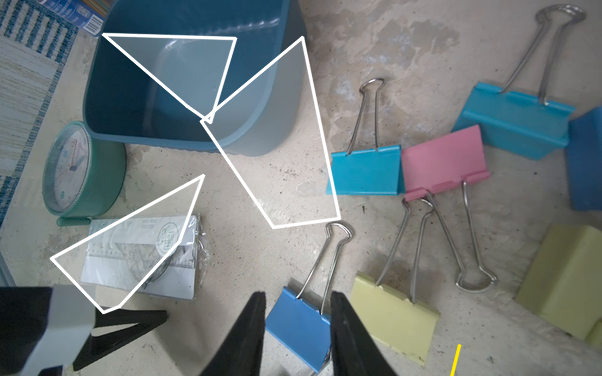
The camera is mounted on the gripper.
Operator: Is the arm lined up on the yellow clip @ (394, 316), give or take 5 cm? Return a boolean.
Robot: False
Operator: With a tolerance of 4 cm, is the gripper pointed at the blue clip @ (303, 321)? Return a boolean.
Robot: False
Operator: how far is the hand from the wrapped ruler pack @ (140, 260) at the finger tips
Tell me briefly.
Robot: About 26.2 cm from the wrapped ruler pack @ (140, 260).
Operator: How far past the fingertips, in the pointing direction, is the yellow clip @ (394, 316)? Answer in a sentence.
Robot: I'd say 2.4 cm.
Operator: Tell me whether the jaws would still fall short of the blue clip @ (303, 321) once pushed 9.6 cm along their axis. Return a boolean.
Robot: False
